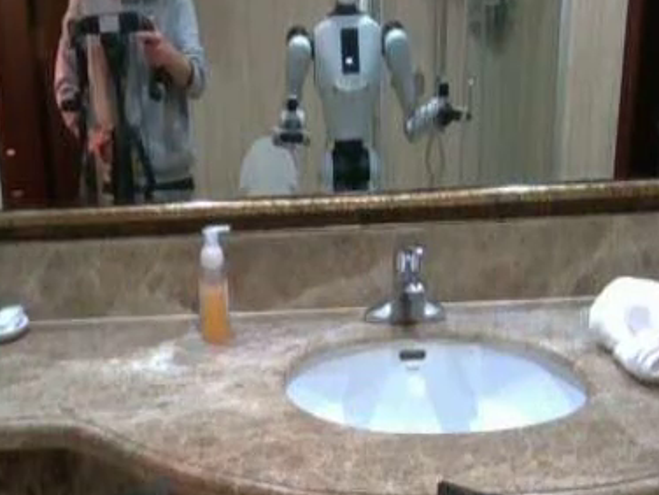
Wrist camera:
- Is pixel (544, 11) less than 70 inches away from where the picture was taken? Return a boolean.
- false
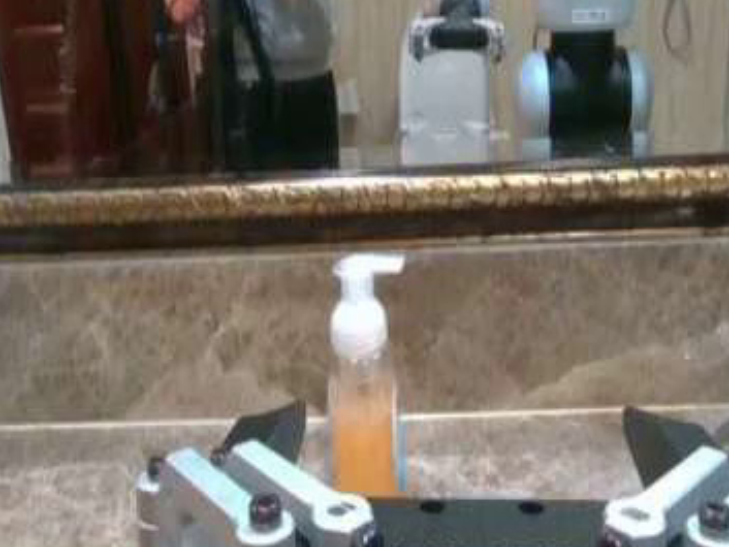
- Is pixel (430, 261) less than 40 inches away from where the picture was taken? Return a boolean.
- true
